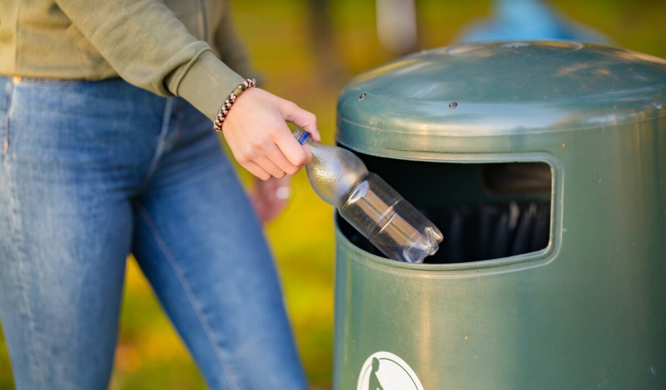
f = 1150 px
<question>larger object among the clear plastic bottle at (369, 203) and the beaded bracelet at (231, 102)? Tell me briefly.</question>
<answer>bigger is the clear plastic bottle</answer>
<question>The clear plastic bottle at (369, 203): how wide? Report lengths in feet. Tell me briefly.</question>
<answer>Somewhere near 0.2 feet.</answer>
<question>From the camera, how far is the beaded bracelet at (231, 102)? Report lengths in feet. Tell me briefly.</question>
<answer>The depth is 4.1 feet.</answer>
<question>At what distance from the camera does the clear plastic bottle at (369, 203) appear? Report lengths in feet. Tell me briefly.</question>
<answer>Roughly 4.4 feet from the viewpoint.</answer>
